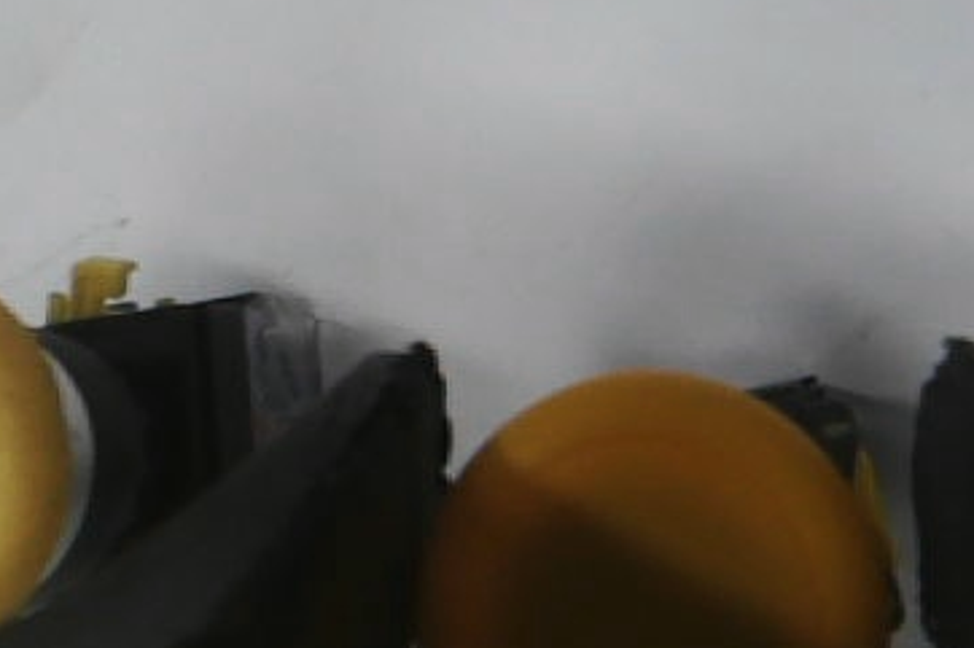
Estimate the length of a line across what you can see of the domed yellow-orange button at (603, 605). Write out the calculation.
True size ≈ 3.9 cm
Endpoints: (421, 618), (896, 585)
Size in pixels = √((896 − 421)² + (618 − 585)²) = 476 px
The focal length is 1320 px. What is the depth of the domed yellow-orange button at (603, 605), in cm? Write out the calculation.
Depth = focal length × true size ÷ size in pixels = 1320 × 3.9 ÷ 476 = 10.8 cm
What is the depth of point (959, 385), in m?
0.114
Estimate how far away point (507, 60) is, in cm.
19.4
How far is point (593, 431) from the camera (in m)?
0.109
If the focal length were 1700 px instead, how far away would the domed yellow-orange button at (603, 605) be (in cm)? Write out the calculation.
Depth = focal length × true size ÷ size in pixels = 1700 × 3.9 ÷ 476 = 13.9 cm
